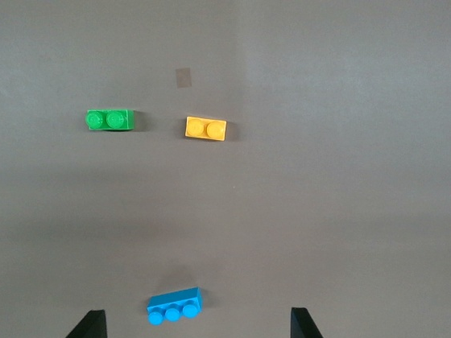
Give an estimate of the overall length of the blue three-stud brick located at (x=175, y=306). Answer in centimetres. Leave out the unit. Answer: 10.1
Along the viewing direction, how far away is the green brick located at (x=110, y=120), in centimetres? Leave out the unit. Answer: 47.7
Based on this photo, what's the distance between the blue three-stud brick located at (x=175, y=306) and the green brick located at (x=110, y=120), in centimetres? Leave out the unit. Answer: 33.9
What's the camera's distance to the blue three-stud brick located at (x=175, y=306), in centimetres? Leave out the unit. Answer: 56.4
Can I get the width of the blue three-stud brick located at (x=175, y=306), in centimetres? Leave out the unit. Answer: 5.5
